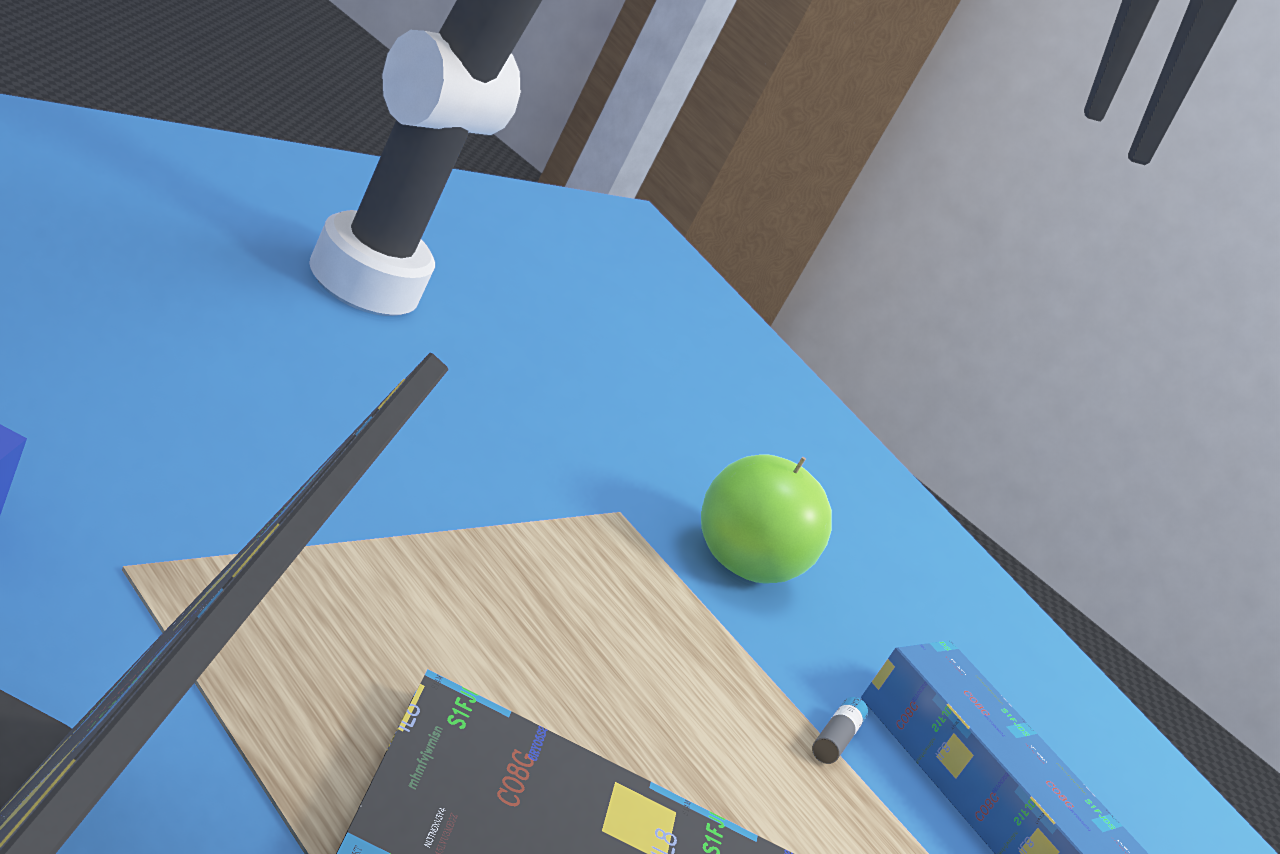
From the lens, the battery at x=840, y=730 is about 82.2 centimeters away.
The distance between the camera and the spot at pixel x=142, y=256 comes out to 92.2 centimeters.
Comparing the spot at pixel x=741, y=111 and the spot at pixel x=745, y=531, the more distant object is the spot at pixel x=741, y=111.
Comparing the spot at pixel x=951, y=29 and the spot at pixel x=360, y=249, the more distant object is the spot at pixel x=951, y=29.
The spot at pixel x=398, y=123 is at a depth of 95.3 centimeters.
